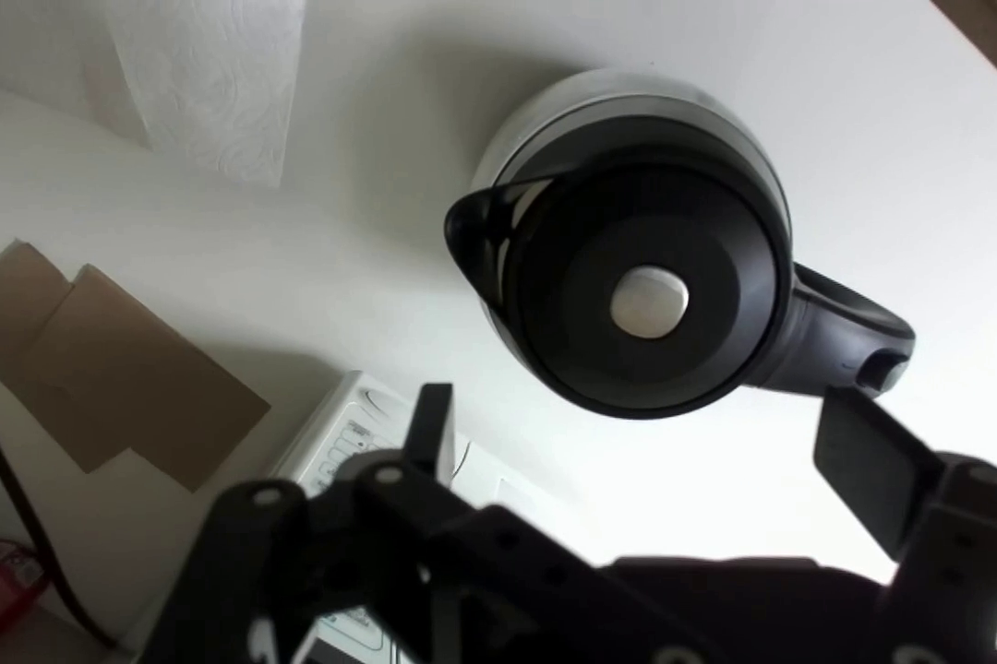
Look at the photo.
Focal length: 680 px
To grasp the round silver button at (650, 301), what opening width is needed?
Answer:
2.6 cm
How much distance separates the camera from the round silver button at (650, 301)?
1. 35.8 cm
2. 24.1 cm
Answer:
2
